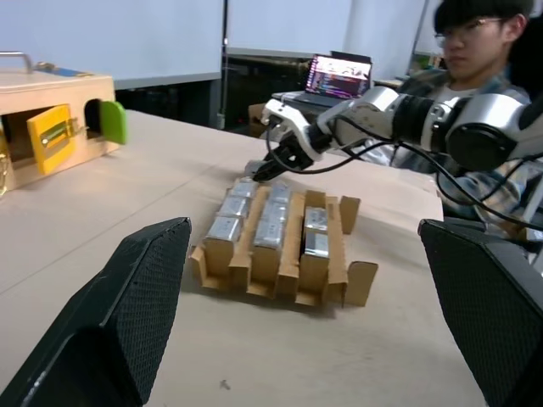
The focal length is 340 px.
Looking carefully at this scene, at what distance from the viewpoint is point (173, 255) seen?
0.089 meters

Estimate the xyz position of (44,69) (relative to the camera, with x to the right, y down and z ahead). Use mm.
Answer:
(-358, -217, 523)

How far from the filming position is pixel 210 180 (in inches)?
21.25

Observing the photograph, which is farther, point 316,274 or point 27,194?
point 27,194

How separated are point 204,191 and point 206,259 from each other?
20.6 cm

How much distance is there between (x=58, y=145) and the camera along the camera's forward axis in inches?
18.33

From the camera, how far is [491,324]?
0.069m

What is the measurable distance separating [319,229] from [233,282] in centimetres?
9.9

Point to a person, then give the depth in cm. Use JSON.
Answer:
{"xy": [475, 51], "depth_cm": 85.3}

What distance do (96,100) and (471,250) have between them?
60.5 cm

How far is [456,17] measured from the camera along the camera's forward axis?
2.749 ft

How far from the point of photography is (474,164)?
36.1cm

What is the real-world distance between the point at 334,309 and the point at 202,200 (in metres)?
0.251

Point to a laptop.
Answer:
(337,76)

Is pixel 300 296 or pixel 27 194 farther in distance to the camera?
pixel 27 194

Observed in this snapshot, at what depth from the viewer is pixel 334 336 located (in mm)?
284

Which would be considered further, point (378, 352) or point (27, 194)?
point (27, 194)

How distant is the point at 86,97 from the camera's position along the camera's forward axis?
20.39 inches

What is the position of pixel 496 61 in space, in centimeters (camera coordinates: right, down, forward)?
(59.8, -38.7, 87.5)
